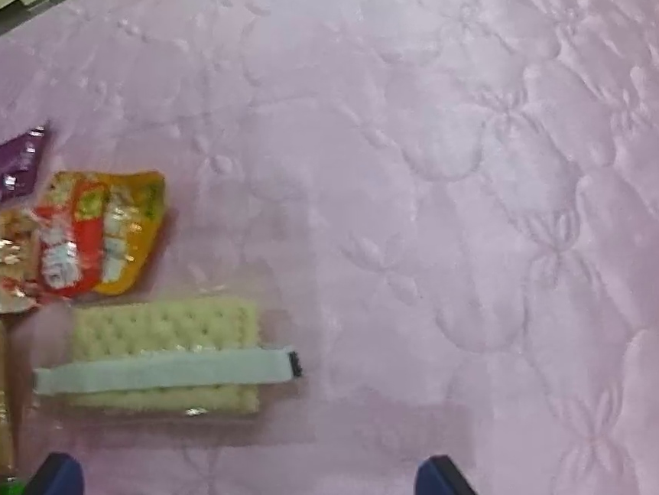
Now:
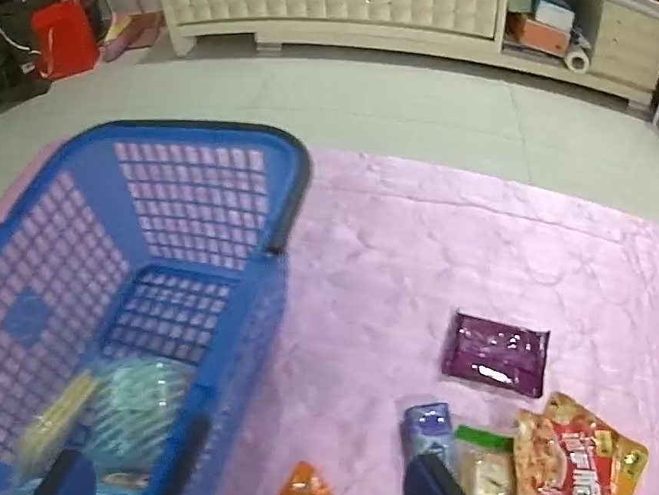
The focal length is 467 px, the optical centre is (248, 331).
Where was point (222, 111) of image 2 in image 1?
hidden
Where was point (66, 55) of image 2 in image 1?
out of view
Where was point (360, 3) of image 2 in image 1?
out of view
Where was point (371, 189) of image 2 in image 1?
out of view
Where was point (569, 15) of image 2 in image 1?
out of view
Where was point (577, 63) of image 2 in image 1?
out of view
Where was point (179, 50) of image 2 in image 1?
out of view
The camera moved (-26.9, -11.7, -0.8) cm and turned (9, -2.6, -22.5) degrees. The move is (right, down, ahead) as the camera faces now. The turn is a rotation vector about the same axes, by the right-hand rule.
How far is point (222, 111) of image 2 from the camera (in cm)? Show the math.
In image 1: hidden, so can't triangulate
Estimated depth ≈ 118.2 cm
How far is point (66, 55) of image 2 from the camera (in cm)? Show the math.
In image 1: out of view, so can't triangulate
Estimated depth ≈ 142.8 cm
